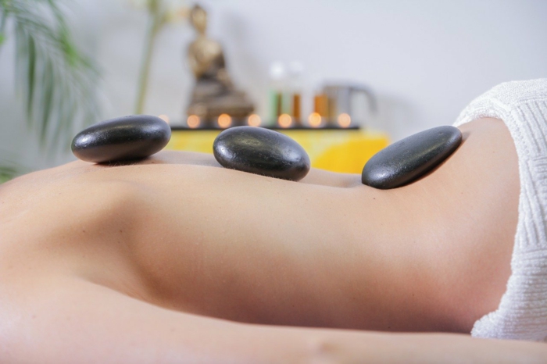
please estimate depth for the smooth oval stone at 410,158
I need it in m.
Looks like 0.589 metres.

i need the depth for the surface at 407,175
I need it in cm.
Close to 58.9 centimetres.

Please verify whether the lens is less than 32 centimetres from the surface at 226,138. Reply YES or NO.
NO

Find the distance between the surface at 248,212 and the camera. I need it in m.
0.560 metres, roughly.

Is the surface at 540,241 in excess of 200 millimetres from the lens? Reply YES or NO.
YES

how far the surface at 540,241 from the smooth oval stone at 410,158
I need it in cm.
Somewhere around 11.0 centimetres.

